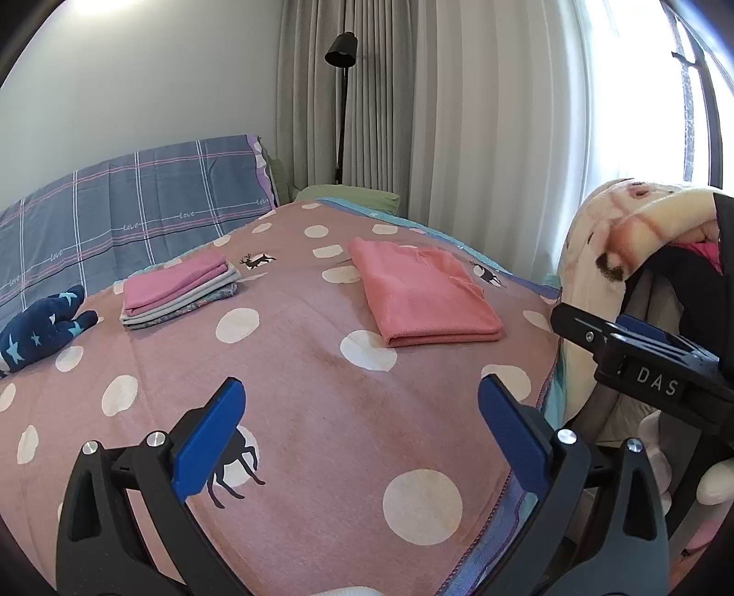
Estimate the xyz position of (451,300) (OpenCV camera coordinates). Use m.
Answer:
(0.130, 0.003, 0.408)

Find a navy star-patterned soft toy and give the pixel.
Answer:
(39, 328)

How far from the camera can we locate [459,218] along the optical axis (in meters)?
1.063

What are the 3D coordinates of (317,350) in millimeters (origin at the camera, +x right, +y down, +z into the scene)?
(-55, 63, 325)

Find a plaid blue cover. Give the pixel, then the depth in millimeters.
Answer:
[138,206], 804 millimeters

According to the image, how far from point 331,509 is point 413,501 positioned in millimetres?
65

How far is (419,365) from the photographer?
1.046ft

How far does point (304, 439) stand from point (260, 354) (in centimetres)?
12.8

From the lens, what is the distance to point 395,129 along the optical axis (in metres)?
0.990

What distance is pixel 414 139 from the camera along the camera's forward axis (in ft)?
3.302

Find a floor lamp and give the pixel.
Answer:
(342, 51)

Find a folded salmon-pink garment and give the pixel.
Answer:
(422, 296)

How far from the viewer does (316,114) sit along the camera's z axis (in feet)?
3.949

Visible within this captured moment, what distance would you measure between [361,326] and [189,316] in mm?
274

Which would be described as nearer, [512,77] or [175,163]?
[512,77]

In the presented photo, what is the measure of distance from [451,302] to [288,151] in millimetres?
1464

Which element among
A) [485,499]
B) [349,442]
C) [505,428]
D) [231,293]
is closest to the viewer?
[505,428]

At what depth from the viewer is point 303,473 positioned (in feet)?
0.661

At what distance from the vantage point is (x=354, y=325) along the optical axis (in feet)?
1.200

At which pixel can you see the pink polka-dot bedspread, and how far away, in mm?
(298, 367), 304 mm

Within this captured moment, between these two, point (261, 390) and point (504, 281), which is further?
point (504, 281)

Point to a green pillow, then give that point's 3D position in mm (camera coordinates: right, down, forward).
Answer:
(349, 195), at (-59, -399, 1053)

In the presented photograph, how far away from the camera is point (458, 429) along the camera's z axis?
242 millimetres
